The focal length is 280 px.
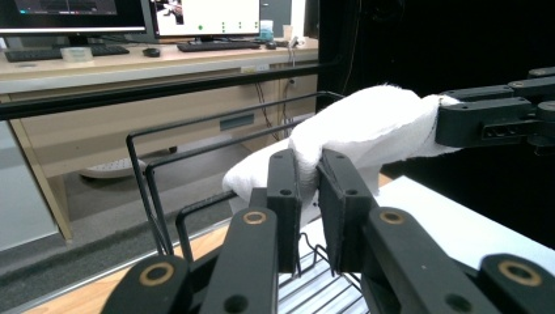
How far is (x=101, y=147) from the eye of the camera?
3.932 feet

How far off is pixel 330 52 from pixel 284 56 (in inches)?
10.86

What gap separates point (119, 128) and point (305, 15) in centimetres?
359.3

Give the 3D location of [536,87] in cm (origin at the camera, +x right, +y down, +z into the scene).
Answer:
(14.0, -3.8, 15.2)

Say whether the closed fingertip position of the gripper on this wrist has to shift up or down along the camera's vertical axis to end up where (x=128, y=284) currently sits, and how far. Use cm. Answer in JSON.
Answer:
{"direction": "down", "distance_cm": 1.7}

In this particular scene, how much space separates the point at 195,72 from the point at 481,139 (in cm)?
127.5

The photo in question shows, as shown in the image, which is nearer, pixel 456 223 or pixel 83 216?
pixel 456 223

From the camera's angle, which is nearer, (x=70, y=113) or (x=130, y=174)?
(x=70, y=113)

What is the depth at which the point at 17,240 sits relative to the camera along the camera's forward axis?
112.5 cm

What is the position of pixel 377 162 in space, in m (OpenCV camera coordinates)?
(0.045, 0.003, 0.126)

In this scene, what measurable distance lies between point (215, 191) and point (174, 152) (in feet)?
1.846

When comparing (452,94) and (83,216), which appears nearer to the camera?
(452,94)

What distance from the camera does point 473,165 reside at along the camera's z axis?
118.7 centimetres

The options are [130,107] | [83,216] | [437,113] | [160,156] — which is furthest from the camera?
[160,156]

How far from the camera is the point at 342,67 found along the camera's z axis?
1.379 meters

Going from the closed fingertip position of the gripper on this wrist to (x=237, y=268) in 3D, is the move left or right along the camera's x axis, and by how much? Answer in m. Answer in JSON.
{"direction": "left", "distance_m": 0.018}

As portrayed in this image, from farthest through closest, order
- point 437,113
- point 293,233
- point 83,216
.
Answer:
point 83,216 > point 437,113 > point 293,233

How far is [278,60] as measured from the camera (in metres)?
1.511

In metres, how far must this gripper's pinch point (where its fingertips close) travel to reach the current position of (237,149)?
1.958

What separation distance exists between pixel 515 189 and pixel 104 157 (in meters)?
1.676

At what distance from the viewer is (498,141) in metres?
0.143

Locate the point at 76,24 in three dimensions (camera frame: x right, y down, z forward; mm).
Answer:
(-902, -598, 1267)

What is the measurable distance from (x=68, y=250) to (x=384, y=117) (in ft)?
4.877

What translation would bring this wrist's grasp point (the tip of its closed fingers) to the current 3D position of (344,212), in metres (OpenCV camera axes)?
(0.007, 0.008, -0.038)

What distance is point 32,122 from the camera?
3.378ft

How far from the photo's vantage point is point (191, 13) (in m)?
1.471

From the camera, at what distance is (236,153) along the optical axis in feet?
6.541
